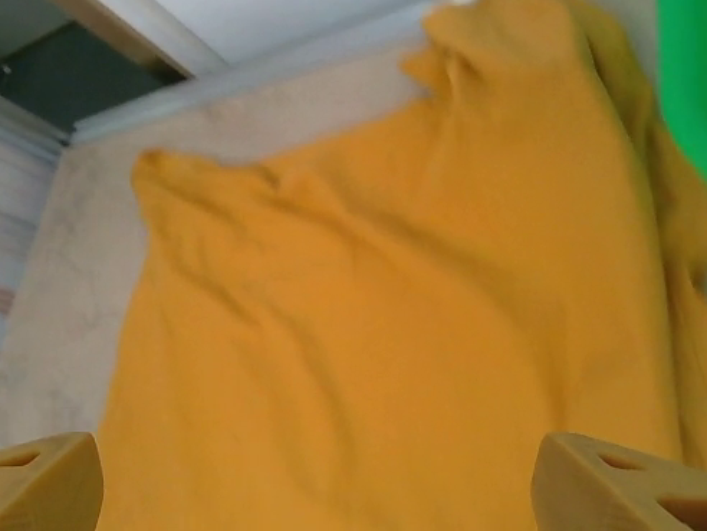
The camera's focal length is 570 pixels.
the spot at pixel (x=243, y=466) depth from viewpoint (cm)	42
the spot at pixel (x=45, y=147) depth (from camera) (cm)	81
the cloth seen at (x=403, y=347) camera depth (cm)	39
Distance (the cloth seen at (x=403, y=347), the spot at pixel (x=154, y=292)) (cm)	29
